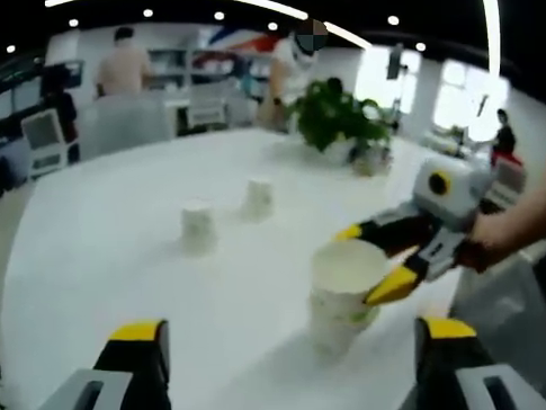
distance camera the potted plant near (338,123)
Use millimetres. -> Depth: 750 millimetres.
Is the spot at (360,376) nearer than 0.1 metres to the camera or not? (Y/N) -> N
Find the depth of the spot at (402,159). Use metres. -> Looks like 1.15 metres.
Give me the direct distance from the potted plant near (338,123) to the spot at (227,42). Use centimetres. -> Close to 534 centimetres.
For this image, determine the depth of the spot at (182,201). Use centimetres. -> Somewhere near 55 centimetres.
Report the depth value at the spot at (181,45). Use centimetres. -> 401 centimetres.
